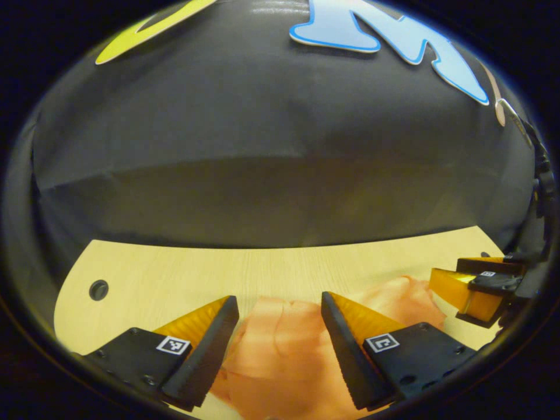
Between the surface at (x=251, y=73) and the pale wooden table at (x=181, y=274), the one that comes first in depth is the surface at (x=251, y=73).
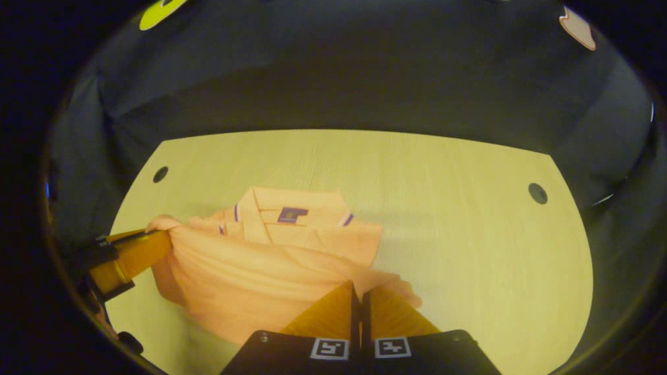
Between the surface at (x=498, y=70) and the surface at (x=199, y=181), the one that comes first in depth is the surface at (x=498, y=70).
